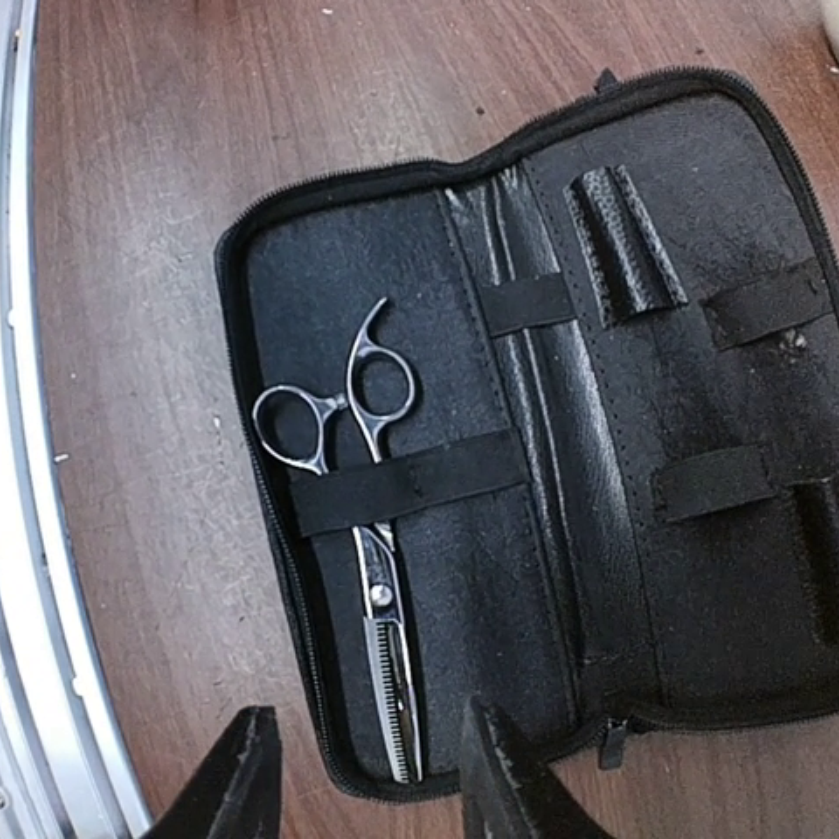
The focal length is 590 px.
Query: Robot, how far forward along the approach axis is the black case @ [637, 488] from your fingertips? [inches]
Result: 3.6 inches more.
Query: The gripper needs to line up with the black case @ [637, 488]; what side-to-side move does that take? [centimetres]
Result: 8.9 centimetres to the right, more or less.
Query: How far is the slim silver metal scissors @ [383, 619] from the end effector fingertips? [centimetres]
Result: About 9.3 centimetres straight-line.
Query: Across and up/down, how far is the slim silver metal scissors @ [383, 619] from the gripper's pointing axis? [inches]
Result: The gripper should go 0.2 inches to the right and 1.8 inches down.
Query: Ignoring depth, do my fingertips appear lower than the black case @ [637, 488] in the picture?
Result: Yes.
